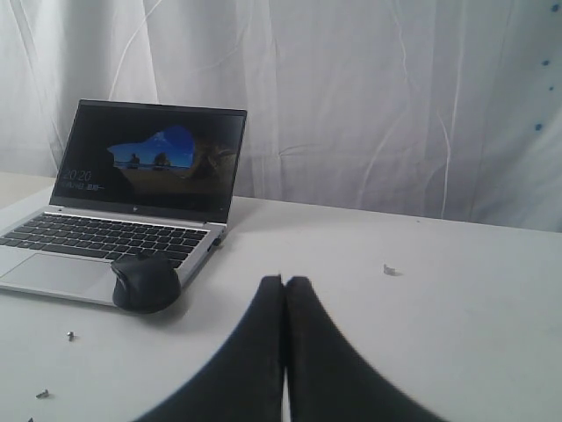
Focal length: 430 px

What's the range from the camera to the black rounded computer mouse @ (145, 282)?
46cm
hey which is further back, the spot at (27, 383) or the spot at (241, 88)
The spot at (241, 88)
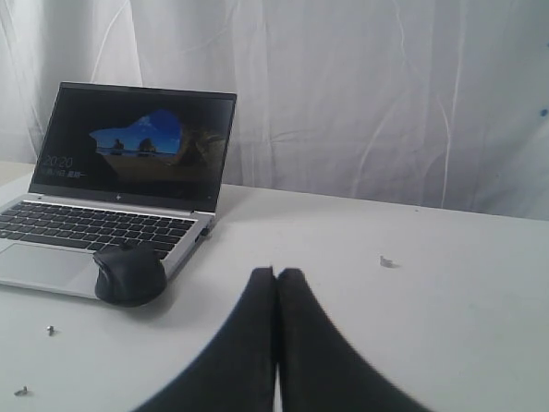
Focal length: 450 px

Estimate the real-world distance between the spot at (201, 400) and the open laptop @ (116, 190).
66cm
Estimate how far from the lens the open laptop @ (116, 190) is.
68cm
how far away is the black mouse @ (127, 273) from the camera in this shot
46cm
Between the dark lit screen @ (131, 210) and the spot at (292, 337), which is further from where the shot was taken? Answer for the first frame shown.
The dark lit screen @ (131, 210)
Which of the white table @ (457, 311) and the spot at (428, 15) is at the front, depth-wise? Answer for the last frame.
The white table @ (457, 311)
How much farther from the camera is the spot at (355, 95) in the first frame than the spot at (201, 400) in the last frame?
71cm
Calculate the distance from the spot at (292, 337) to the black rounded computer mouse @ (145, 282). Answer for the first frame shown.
40cm
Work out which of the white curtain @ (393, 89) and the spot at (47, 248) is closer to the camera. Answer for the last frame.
The spot at (47, 248)
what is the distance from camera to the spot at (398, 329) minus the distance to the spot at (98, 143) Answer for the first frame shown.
-26cm
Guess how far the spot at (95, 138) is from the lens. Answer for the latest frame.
70cm
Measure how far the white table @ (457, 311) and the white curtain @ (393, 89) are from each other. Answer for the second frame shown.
41cm
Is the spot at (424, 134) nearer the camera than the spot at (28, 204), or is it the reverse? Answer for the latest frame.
The spot at (28, 204)
